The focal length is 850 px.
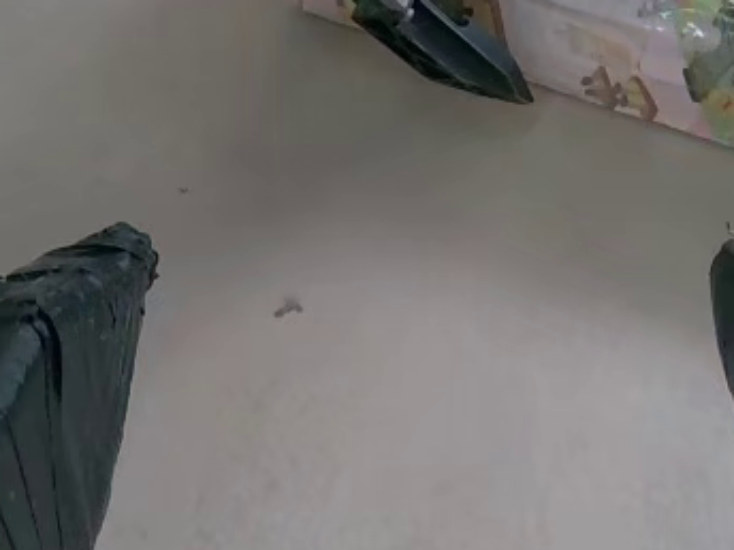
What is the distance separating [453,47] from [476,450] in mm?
125

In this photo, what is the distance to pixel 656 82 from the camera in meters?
0.27

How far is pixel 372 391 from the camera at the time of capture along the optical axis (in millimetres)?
227

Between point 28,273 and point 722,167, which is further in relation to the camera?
point 722,167

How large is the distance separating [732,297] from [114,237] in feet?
0.23

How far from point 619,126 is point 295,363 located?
0.14m

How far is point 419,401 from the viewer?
22.8 centimetres

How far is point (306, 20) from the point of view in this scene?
11.04 inches

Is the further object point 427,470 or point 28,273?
point 427,470

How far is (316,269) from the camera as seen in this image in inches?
9.42

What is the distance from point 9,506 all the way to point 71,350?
0.01 m

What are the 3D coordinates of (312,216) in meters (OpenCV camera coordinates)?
(-0.016, -0.018, 0.248)

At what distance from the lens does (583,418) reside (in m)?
0.23

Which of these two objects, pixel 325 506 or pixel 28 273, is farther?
pixel 325 506

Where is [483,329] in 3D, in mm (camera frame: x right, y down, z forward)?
(32, 15, 239)

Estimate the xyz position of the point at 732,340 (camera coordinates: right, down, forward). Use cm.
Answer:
(4.2, 0.7, 9.9)

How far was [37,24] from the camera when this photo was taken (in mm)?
268

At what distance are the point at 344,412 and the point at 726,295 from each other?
0.14m

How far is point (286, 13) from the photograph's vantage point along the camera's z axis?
280 millimetres

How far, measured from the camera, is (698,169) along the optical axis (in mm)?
273

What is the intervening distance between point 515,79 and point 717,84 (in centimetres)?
6.2
